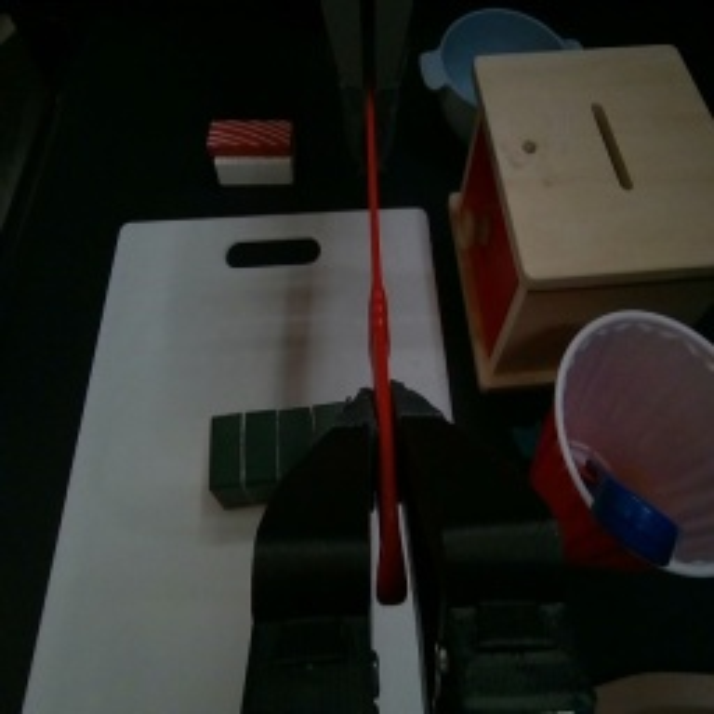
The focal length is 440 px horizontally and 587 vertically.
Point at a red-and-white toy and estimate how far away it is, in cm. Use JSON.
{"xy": [249, 146], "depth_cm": 37.5}
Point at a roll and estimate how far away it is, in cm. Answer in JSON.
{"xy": [288, 447], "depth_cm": 27.3}
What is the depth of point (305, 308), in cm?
35.1
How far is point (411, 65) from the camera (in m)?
0.46
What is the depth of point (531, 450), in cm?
30.4
